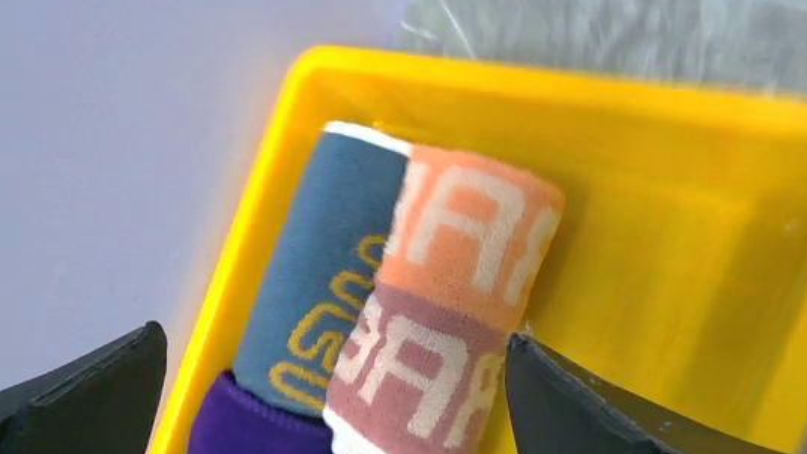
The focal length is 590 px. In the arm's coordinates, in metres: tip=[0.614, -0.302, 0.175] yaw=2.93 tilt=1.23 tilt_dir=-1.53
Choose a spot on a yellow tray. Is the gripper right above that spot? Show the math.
Yellow tray: at (690, 197)
Where the gripper would land: (490, 379)
Offset right in the image ≈ 0.074 m
Offset up in the image ≈ 0.070 m
Image right, in the arm's axes = (cos(yaw), sin(yaw)) = (cos(2.93), sin(2.93)) = (-0.978, 0.210)
Image up, in the arm's axes = (-sin(yaw), cos(yaw)) = (-0.210, -0.978)
Move = offset right × image right + offset up × image up = 0.074 × (-0.978, 0.210) + 0.070 × (-0.210, -0.978) = (-0.087, -0.053) m
New position = tip + move = (0.614, -0.302) + (-0.087, -0.053) = (0.527, -0.355) m
Distance to move = √((-0.087)² + (-0.053)²) = 0.102 m
Lined up (within 0.02 m)? 0.102 ≥ 0.02, so no
